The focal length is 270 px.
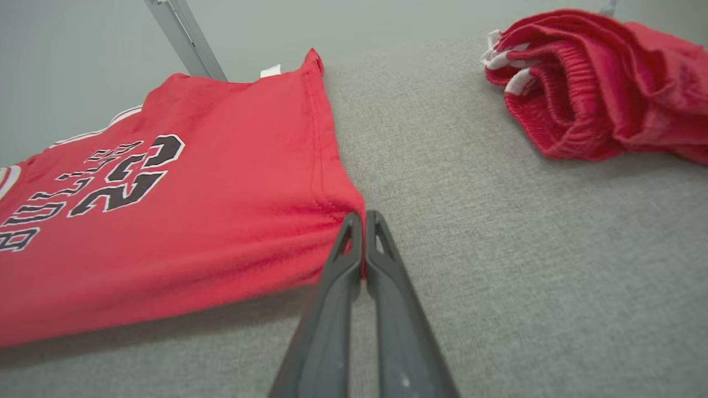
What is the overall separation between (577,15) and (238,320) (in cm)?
23.7

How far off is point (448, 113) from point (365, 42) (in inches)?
19.95

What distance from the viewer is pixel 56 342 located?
0.14 m

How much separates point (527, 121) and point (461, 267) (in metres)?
0.12

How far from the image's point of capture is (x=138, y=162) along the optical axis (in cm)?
23.0

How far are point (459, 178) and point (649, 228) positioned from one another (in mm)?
92

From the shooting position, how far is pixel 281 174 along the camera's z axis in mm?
178

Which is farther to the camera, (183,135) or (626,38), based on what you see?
(183,135)

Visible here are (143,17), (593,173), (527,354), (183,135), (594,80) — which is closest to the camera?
(527,354)

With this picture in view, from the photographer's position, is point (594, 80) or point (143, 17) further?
point (143, 17)

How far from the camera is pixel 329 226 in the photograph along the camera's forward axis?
0.14 metres

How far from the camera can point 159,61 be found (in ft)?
1.94

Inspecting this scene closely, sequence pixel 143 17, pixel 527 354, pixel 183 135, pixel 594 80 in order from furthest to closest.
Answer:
1. pixel 143 17
2. pixel 183 135
3. pixel 594 80
4. pixel 527 354

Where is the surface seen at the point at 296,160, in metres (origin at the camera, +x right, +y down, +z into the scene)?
(-0.040, -0.026, 0.188)

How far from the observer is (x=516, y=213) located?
143 mm

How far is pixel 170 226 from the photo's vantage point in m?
0.16

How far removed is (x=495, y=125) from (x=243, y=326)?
0.655 feet

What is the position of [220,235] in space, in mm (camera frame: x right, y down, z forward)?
(-73, 20, 149)

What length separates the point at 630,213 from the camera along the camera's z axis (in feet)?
0.44

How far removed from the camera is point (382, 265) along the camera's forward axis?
0.08 meters

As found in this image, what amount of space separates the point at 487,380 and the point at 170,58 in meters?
0.77

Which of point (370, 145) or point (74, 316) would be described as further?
point (370, 145)

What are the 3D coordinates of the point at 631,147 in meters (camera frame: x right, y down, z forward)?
(0.150, -0.028, 0.142)
